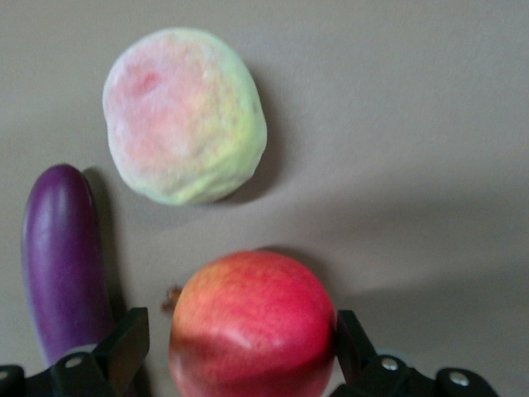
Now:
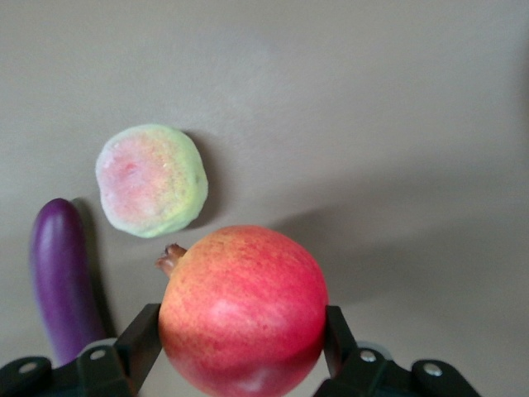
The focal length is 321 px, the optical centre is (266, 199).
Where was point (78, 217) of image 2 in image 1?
[87, 188]
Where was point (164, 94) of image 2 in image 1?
[201, 17]
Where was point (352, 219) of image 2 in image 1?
[488, 178]
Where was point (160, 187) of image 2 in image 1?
[198, 109]
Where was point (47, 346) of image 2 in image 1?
hidden
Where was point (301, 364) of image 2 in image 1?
moved
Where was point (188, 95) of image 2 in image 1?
[234, 14]
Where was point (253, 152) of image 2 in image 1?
[329, 86]
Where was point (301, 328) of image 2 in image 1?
moved
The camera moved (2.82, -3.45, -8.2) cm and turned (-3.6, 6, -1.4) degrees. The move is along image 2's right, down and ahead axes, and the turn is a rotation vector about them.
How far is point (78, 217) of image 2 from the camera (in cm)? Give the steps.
Match in image 1: (87, 188)
Lens distortion: small
Without the rotation = (87, 188) rotated by (3.6, -6, 1.4) degrees = (40, 161)
Parallax in y = 161 - 217 = -56 px
Pixels from centre = 161 - 199 = -38 px
Depth = (focal length * move down - pixels from centre * move ahead) / parallax = (321 * (-3.45) - (-38) * (-8.2)) / (-56) = (-1107.45 - 311.6) / (-56) = -1419.05 / (-56) = 25.3 cm
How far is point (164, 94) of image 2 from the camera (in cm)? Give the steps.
Match in image 1: (201, 17)
Lens distortion: small
Without the rotation = (201, 17) rotated by (3.6, -6, 1.4) degrees = (167, -18)
Parallax in y = -18 - 94 = -112 px
Pixels from centre = -18 - 199 = -217 px
Depth = (focal length * move down - pixels from centre * move ahead) / parallax = (321 * (-3.45) - (-217) * (-8.2)) / (-112) = (-1107.45 - 1779.4) / (-112) = -2886.85 / (-112) = 25.8 cm
